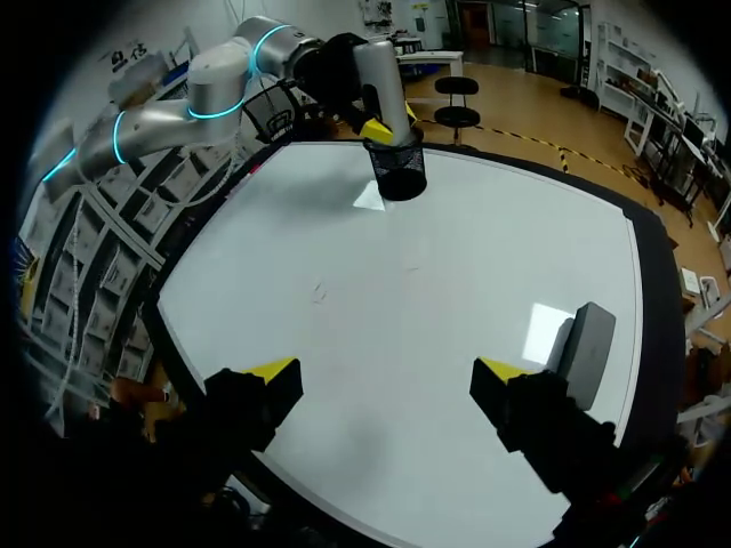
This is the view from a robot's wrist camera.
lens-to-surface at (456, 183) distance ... 37cm
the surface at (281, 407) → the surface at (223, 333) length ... 32cm
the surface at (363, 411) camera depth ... 22cm
